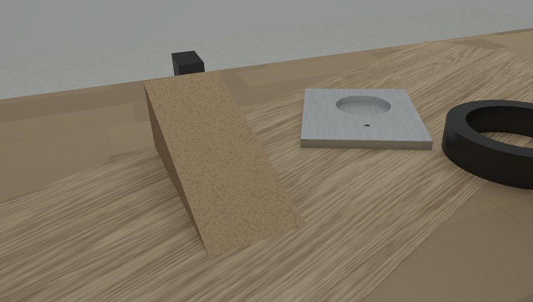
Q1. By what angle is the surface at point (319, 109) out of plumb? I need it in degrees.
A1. 90°.

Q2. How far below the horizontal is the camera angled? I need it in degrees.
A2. 28°.

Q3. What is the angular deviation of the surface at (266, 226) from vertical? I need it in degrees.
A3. 70°.

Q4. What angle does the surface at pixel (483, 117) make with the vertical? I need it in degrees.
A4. 0°.

